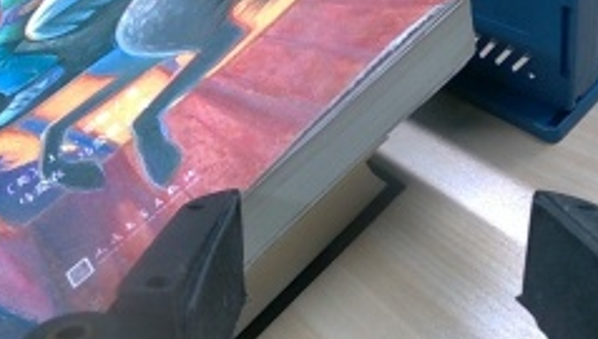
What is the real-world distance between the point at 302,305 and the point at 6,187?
3.38 inches

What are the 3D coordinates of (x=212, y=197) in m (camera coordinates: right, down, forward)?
(-0.014, 0.004, 0.089)

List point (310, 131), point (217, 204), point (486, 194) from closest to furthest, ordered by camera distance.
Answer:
point (217, 204) → point (310, 131) → point (486, 194)

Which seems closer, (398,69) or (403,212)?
(398,69)

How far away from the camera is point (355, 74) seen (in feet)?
0.363

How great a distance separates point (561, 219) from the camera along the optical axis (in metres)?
0.085

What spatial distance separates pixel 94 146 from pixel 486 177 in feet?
0.374

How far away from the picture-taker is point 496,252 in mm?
154

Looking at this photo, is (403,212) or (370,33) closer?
(370,33)

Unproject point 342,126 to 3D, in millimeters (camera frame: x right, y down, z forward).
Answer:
(9, -9, 112)

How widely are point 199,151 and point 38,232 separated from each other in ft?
0.129

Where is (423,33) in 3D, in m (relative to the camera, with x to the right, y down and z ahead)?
(0.026, -0.028, 0.111)

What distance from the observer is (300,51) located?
0.122 m

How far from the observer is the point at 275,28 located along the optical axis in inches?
5.12

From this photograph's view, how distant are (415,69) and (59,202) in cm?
8.3

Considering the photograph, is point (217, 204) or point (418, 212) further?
point (418, 212)

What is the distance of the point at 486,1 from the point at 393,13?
5.7 centimetres

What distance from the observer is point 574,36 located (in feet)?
0.466

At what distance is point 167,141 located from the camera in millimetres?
121

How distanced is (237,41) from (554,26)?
0.275 ft

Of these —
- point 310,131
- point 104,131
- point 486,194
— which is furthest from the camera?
point 486,194

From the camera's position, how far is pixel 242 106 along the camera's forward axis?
11.9 cm

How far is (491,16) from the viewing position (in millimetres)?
161
